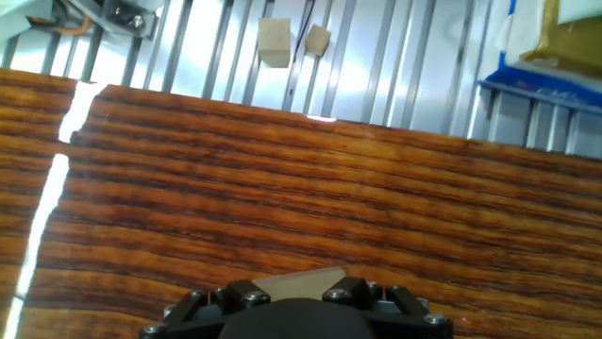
1. For this image, determine the depth of point (125,240).
411 mm
2. For this image, determine the depth of point (101,235).
411 mm
3. For this image, determine the depth of point (422,34).
431 mm
4. For this image, determine the depth of point (398,93).
426 mm
5. For this image, determine the depth of point (484,305).
408 mm
6. For this image, determine the depth of point (83,22).
424 mm
7. So how far away from us is point (29,248) in this picture?
409 mm
